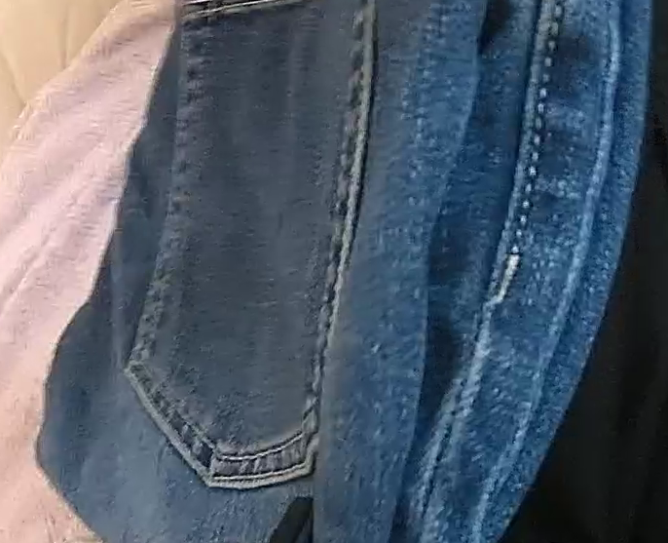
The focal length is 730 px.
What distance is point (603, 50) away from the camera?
0.112 m

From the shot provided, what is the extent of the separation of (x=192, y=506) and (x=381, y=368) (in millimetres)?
113

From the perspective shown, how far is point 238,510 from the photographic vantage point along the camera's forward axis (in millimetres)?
183

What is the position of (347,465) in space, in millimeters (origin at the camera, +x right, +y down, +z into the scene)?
(2, 30, 109)

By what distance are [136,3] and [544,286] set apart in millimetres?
378

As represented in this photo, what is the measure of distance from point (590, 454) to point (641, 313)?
2.8cm

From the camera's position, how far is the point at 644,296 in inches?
4.94

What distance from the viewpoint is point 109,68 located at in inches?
16.14

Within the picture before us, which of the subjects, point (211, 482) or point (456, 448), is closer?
point (456, 448)

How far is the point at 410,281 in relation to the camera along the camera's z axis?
0.361ft

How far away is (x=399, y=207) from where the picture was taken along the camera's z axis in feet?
0.369

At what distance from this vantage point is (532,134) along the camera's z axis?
4.45 inches

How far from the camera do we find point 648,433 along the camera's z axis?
0.125 metres

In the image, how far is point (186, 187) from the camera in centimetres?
23.9

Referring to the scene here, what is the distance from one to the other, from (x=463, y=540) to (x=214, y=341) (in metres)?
0.120

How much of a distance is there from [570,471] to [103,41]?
395 millimetres

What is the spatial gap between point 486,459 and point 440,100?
0.057 meters

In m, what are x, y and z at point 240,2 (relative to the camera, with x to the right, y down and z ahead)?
(-0.033, -0.093, 0.238)

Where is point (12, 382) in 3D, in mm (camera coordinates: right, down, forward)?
(-197, 62, 411)
